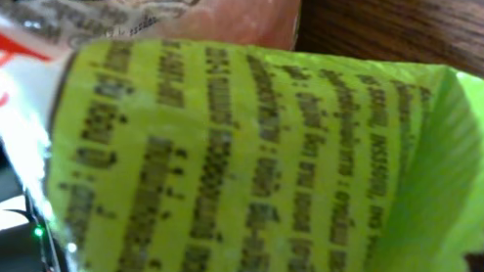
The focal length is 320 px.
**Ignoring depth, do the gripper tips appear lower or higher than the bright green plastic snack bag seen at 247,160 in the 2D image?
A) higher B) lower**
B)

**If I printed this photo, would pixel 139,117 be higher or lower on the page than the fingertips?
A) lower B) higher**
B)

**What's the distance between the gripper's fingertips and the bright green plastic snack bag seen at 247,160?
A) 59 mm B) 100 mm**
A)

